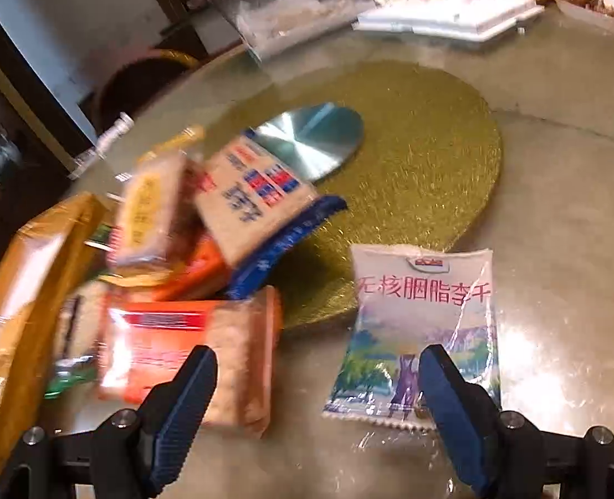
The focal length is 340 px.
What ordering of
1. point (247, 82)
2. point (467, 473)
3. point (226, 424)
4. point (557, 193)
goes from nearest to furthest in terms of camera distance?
1. point (467, 473)
2. point (226, 424)
3. point (557, 193)
4. point (247, 82)

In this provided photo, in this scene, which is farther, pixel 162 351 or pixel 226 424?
pixel 162 351

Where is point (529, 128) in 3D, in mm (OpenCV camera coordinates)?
(175, -98, 217)

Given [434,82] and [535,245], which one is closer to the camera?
[535,245]

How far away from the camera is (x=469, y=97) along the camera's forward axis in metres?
0.24

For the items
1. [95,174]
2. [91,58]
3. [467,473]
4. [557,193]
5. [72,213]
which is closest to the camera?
[467,473]

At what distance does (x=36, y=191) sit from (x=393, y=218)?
4.976 feet

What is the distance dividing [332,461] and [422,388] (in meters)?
0.08

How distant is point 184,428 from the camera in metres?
0.08

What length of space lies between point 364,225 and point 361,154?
0.231ft

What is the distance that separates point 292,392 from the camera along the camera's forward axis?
0.579 feet

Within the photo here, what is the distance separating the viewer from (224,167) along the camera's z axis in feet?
0.69

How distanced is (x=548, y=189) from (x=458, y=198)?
0.226 ft

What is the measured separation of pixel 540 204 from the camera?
0.18 metres

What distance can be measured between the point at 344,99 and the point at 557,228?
0.22m

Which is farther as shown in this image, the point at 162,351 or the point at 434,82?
the point at 434,82

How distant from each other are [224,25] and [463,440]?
5.410 feet

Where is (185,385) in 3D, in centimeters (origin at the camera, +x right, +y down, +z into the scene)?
(-3.6, 3.9, 8.9)

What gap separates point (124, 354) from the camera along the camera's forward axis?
161mm

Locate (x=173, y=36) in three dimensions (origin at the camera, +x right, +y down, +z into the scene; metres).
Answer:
(-0.613, -0.978, 1.250)

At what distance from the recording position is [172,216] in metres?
0.19

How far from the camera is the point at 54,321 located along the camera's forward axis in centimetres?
23.7

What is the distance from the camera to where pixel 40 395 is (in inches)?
8.13
